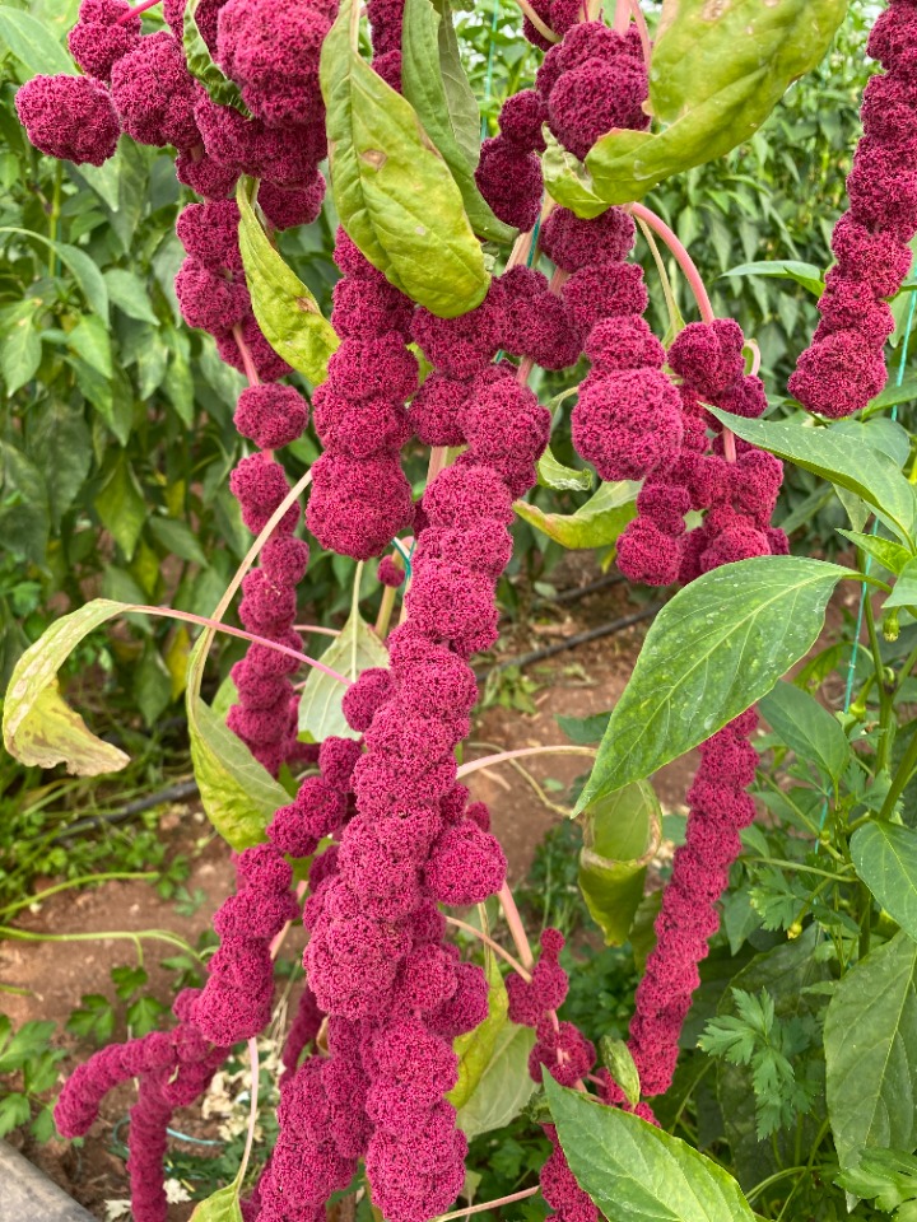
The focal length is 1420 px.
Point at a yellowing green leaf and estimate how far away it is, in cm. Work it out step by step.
Pixel: (228, 769)
Endpoints: (192, 649), (256, 843)
Apparent span = √((256 - 192)² + (843 - 649)²) = 204 px
Physical span ≈ 11.8 cm
Depth = focal length × physical span / apparent span = 1420 × 11.8 / 204 = 82.1 cm
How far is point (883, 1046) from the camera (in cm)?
82.7
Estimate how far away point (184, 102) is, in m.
0.666
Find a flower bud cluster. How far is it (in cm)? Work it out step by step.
Pixel: (694, 900)
Endpoints: (645, 1091), (744, 713)
Apparent span = √((744 - 645)² + (1091 - 713)²) = 391 px
Physical span ≈ 21.2 cm
Depth = focal length × physical span / apparent span = 1420 × 21.2 / 391 = 77.0 cm
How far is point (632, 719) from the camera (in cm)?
65.1
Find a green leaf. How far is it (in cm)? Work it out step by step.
Pixel: (712, 661)
Endpoints: (577, 808), (811, 561)
Apparent span = √((811 - 577)² + (808 - 561)²) = 340 px
Physical span ≈ 15.8 cm
Depth = focal length × physical span / apparent span = 1420 × 15.8 / 340 = 66.0 cm
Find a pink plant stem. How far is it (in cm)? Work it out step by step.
Pixel: (692, 281)
Endpoints: (643, 205), (735, 457)
Apparent span = √((735 - 643)² + (457 - 205)²) = 268 px
Physical span ≈ 13.5 cm
Depth = focal length × physical span / apparent span = 1420 × 13.5 / 268 = 71.5 cm
